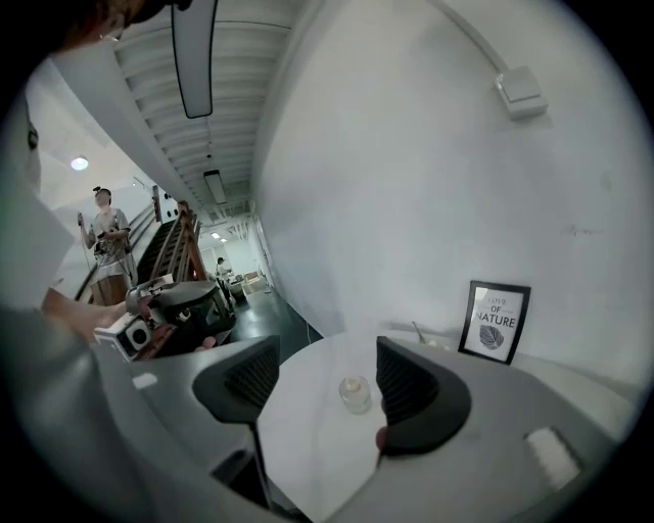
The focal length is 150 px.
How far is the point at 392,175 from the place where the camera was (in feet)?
1.40

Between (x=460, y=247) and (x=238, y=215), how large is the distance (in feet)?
15.34

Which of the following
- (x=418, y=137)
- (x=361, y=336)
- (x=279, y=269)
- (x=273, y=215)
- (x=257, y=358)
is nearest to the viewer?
(x=257, y=358)

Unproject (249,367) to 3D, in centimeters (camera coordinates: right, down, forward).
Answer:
(-3.7, 5.1, 6.1)

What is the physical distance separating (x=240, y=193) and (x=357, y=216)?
3371mm

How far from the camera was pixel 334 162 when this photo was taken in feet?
2.06

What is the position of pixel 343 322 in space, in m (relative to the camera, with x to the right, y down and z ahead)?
(0.122, 0.449, 1.072)

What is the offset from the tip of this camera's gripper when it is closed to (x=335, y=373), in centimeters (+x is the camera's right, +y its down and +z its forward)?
(3.2, 27.8, 28.8)

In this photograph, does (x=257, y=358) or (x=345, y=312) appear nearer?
(x=257, y=358)

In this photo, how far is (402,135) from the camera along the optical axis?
0.35 m

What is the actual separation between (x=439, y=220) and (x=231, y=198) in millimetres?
3724

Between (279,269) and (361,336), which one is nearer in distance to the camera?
(361,336)

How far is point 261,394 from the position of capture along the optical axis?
2.54 inches

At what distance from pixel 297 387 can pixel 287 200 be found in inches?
50.89

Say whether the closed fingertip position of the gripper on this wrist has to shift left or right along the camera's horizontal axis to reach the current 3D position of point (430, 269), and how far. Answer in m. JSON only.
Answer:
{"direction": "right", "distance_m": 0.321}

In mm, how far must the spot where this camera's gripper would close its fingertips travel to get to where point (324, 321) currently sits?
1453

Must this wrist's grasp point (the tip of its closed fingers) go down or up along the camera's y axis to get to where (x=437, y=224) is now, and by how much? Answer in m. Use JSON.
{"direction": "up", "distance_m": 0.151}

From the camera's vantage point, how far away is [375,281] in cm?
65.2

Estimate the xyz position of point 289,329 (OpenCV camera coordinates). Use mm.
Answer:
(-569, 1054, 2210)

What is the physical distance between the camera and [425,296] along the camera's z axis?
1.492 ft

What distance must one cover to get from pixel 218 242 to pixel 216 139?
3.62 meters

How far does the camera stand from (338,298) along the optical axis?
1.02m

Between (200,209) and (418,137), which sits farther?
(200,209)

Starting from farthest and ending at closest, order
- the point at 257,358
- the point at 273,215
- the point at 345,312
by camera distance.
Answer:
the point at 273,215
the point at 345,312
the point at 257,358

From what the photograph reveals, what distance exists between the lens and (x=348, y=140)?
512 millimetres

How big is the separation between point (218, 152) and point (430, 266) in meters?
2.60

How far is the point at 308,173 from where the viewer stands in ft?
2.77
